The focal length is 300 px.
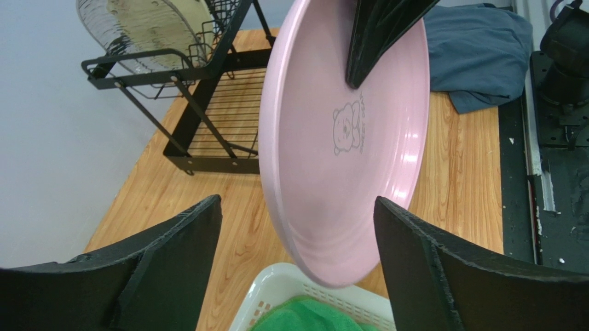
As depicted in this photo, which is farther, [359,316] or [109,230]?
[109,230]

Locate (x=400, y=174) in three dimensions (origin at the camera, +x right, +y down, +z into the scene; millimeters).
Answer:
(86, 5, 253)

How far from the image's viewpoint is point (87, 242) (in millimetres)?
585

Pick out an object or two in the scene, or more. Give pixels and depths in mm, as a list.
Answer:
- plate (345, 138): 200 mm

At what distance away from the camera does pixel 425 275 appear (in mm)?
88

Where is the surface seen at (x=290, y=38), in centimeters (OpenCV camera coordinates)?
(-0.3, -5.2, 11.9)

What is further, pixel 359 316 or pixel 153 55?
pixel 153 55

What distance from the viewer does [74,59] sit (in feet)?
1.741

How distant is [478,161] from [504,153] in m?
0.043

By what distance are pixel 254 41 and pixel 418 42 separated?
25.36 inches

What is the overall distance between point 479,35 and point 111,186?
0.770m

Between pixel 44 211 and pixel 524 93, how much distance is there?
83.8 centimetres

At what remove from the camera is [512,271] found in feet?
0.201

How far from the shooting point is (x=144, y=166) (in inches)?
25.88

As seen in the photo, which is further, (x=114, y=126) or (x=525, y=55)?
(x=114, y=126)

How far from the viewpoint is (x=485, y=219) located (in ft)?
1.340

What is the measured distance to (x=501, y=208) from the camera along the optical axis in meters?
0.410

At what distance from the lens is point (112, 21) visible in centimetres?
35.7
